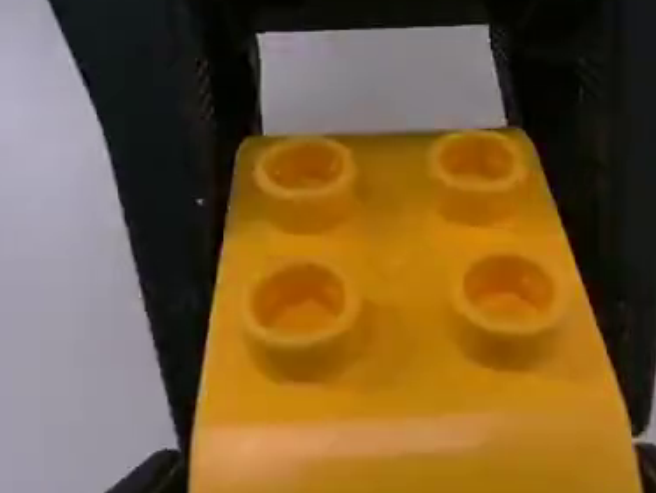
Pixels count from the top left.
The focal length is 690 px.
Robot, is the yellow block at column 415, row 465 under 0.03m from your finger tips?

no

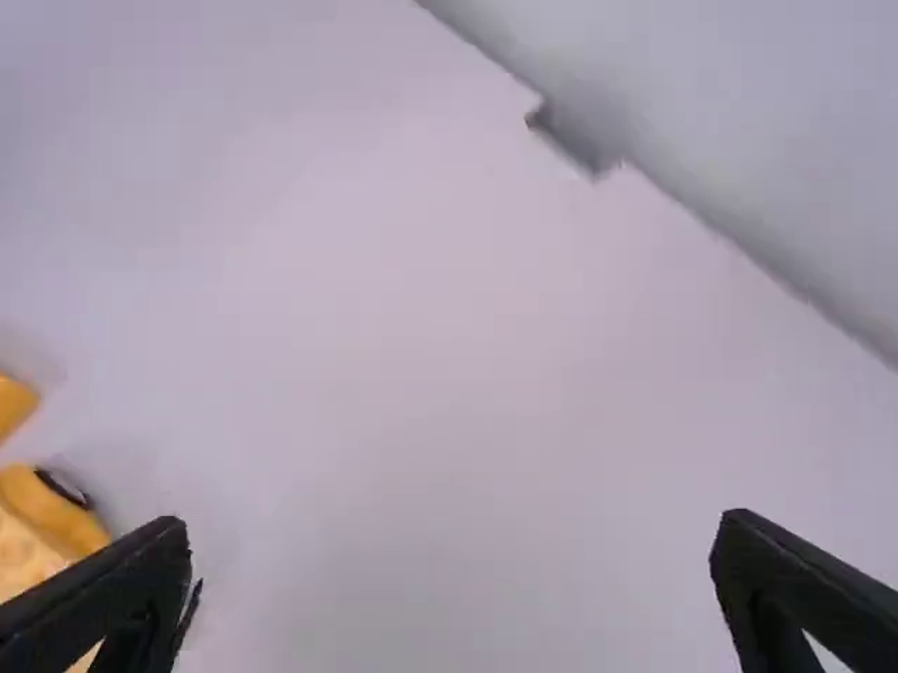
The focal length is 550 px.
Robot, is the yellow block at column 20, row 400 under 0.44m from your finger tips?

yes

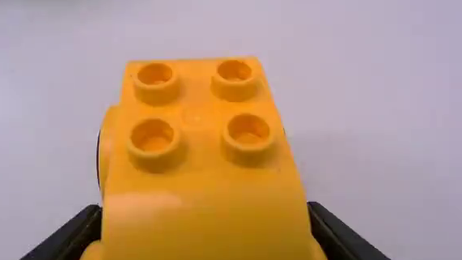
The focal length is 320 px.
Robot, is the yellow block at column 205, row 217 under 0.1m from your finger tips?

yes

